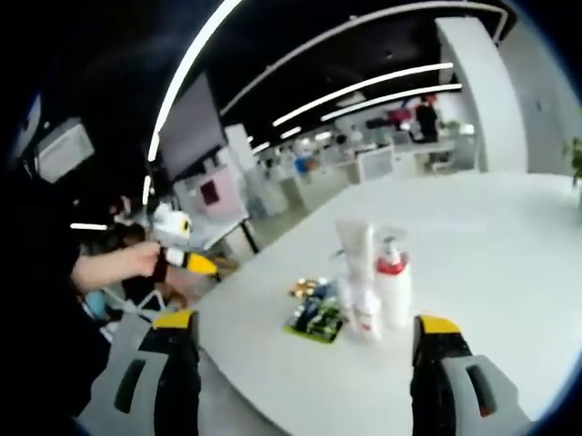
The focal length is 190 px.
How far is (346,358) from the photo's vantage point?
0.242 meters

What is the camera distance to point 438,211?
1.729ft

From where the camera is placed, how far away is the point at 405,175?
2.086 m

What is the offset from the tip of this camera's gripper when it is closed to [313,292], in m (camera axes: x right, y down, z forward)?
(0.014, 0.091, 0.286)

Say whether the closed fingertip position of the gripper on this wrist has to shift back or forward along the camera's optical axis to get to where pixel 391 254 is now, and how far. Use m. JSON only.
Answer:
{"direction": "forward", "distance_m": 0.092}

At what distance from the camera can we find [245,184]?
396.8cm

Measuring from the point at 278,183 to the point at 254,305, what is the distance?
3.479 m

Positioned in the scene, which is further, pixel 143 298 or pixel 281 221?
pixel 281 221

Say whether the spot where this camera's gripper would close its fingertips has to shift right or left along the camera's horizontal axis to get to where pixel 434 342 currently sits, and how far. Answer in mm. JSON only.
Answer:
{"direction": "right", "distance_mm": 49}

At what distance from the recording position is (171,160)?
0.802m

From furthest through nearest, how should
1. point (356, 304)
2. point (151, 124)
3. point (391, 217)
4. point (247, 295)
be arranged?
1. point (151, 124)
2. point (391, 217)
3. point (247, 295)
4. point (356, 304)

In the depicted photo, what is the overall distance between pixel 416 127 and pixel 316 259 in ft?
14.135

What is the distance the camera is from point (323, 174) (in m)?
2.737

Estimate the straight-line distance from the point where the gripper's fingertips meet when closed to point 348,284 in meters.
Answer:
0.124

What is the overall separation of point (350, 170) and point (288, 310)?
2.445m

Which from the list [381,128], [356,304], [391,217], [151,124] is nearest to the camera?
[356,304]

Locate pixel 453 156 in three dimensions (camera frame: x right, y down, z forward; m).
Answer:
(1.743, -0.818, 1.600)

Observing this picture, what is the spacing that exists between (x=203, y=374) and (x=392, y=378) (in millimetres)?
344

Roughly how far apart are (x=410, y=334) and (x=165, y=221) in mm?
467

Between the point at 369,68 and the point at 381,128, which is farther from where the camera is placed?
the point at 381,128

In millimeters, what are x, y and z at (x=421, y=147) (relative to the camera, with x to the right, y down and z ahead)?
(1643, -1102, 2116)

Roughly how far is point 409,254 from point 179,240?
0.507 meters

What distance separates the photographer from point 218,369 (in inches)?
10.85

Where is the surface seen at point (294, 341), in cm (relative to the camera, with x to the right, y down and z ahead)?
(-1.4, 20.6, 30.6)

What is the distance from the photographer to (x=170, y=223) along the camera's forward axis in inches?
11.92

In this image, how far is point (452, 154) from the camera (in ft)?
5.277

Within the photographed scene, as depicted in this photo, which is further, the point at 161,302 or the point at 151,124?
the point at 151,124
